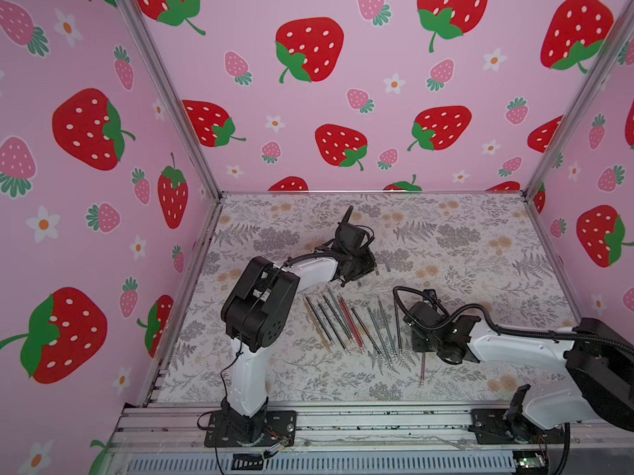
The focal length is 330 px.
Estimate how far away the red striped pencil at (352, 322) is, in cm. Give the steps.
Opposite edges: (340, 296), (364, 349)
True size ≈ 16.3 cm
Apparent size = sqrt((364 - 340)^2 + (349 - 296)^2) = 58 px
Distance = focal length * true size / apparent size = 330 * 16.3 / 58 = 92.7 cm
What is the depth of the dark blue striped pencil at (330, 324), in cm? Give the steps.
Opposite edges: (316, 299), (345, 348)
True size ≈ 16.5 cm
Apparent size = sqrt((345 - 316)^2 + (348 - 299)^2) = 57 px
Distance = focal length * true size / apparent size = 330 * 16.5 / 57 = 95.5 cm
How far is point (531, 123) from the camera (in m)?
1.056
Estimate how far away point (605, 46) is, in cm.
86.3
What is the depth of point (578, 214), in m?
0.994
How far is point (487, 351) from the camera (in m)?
0.586
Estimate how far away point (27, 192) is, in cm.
55.4
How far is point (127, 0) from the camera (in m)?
0.759
